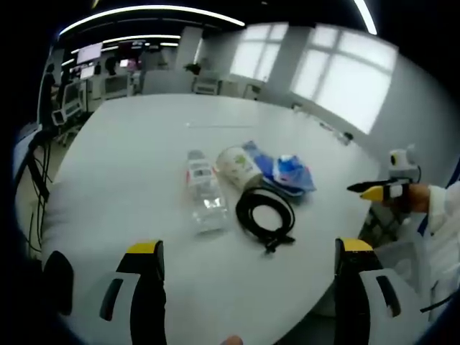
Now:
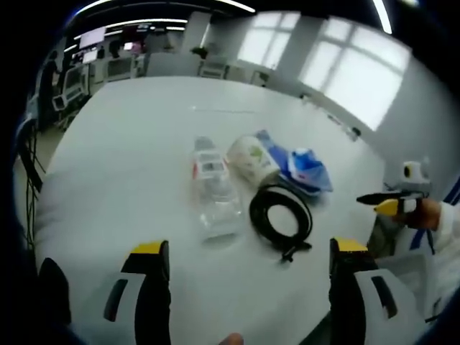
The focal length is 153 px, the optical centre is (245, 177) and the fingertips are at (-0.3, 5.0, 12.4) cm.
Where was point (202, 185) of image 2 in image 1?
[194, 190]
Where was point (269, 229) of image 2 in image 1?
[254, 226]
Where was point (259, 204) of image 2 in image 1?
[245, 205]
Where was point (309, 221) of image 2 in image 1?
[291, 217]
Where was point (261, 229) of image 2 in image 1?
[246, 225]
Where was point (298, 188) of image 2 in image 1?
[282, 190]
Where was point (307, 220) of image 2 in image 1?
[289, 216]
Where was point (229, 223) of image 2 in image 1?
[218, 220]
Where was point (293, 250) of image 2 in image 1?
[276, 242]
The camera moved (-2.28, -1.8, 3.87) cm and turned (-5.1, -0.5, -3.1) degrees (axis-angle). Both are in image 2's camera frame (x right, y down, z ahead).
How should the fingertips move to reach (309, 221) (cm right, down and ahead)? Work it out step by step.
Match in image 1: (291, 217)
Lens distortion: too large to triangulate
Estimated depth ≈ 23.8 cm
Right of the camera ≈ 11.0 cm
Down from the camera ≈ 7.5 cm
Offset = (right, down, depth) - fingertips = (11.0, 7.5, 23.8) - (-0.3, 5.0, 12.4) = (11.3, 2.5, 11.4) cm
Would closing now pinch that exact spot? no
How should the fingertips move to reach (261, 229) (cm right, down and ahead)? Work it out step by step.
Match in image 1: (246, 225)
Lens distortion: small
Without the rotation = (246, 225) rotated by (5.1, 0.5, 3.1) degrees = (245, 210)
Disparity in y = 210 - 229 = -19 px
Pixels from centre = 210 - 177 = 33 px
Depth = (focal length · move down - pixels from centre · move ahead) / disparity = (153 · (-1.8) - 33 · 3.87) / (-19) = (-275.4 - 127.71) / (-19) = -403.11 / (-19) = 21.2 cm
Right of the camera ≈ 2.4 cm
Down from the camera ≈ 7.6 cm
Offset = (right, down, depth) - fingertips = (2.4, 7.6, 21.2) - (-0.3, 5.0, 12.4) = (2.7, 2.6, 8.8) cm
Would closing now pinch that exact spot? no
